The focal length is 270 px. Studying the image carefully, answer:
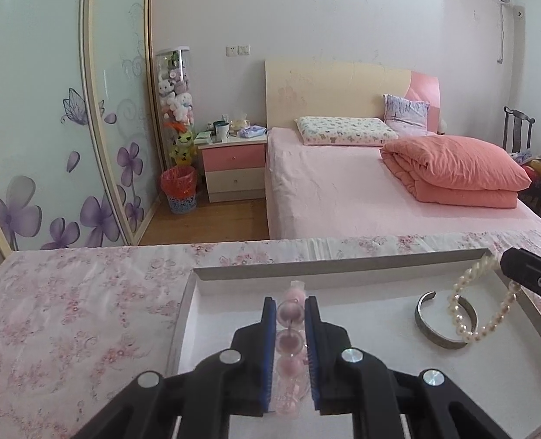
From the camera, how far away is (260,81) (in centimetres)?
185.3

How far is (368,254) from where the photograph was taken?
11.52 inches

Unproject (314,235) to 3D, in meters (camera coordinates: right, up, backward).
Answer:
(0.142, -0.051, -0.855)

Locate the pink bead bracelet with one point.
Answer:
[290, 348]

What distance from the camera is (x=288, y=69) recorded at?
1762 mm

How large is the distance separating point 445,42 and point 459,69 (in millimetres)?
295

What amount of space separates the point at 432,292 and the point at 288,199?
2.850 feet

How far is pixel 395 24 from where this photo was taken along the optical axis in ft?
5.17

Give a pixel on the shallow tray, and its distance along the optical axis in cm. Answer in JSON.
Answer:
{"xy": [335, 273], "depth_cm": 23.9}

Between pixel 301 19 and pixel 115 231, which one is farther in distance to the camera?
pixel 301 19

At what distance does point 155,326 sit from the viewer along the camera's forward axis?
0.22 metres

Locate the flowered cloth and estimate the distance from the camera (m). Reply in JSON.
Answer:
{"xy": [74, 317], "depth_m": 0.217}

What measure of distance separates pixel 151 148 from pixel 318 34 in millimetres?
1544

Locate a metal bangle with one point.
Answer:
[444, 339]

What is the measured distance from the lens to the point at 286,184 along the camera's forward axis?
1.18 m

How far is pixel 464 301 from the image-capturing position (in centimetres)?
20.2

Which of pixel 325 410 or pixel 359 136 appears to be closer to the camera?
pixel 325 410

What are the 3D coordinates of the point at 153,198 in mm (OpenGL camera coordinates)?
(-896, 172, -1902)

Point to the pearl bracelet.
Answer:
(472, 304)

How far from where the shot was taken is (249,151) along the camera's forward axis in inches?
70.03

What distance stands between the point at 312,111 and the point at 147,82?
4.267 feet

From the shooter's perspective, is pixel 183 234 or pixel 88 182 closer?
pixel 88 182
